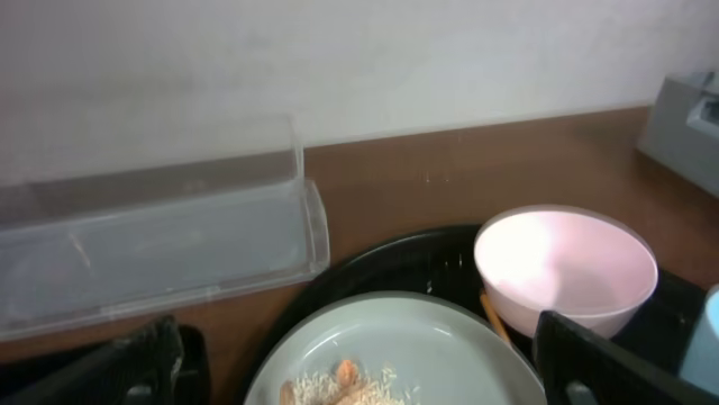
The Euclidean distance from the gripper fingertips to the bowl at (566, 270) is twenty-nine centimetres.
